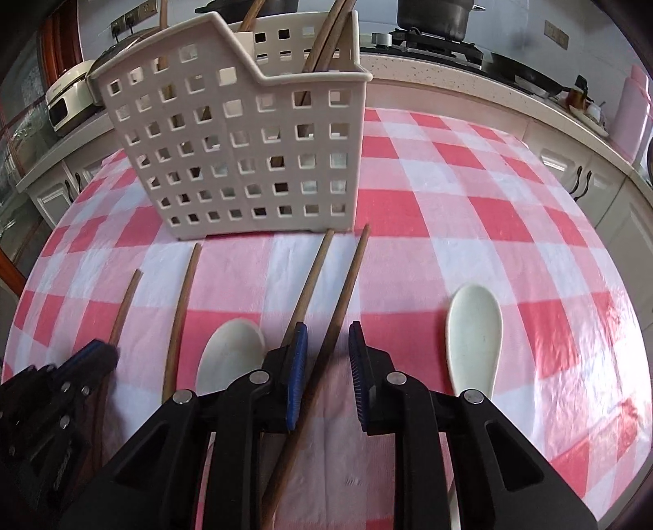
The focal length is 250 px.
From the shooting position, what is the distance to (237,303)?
0.146 metres

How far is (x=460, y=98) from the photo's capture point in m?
0.316

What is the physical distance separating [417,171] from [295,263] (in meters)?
0.160

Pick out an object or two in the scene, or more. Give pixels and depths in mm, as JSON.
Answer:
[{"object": "twin chopstick", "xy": [314, 269], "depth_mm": 158}, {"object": "checked tablecloth", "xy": [489, 203], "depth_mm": 203}]

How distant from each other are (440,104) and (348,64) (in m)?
0.322

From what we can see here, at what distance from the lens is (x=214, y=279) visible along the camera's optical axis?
15.6cm

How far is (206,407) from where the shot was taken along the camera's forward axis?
67mm

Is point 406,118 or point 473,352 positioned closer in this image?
point 473,352

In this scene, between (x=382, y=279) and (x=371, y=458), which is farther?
(x=382, y=279)

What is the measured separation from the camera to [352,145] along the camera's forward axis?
0.393ft

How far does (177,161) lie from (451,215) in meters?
0.206

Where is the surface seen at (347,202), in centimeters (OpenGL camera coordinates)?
(1.2, 4.2, -15.2)

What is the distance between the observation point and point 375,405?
0.070m

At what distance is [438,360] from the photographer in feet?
0.402

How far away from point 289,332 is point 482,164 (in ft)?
0.960

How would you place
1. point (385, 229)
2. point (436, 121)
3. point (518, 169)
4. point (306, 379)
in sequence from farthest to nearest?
point (436, 121)
point (518, 169)
point (385, 229)
point (306, 379)

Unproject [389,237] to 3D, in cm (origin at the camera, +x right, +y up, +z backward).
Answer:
(4.4, 2.3, -17.6)

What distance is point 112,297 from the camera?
0.147 meters
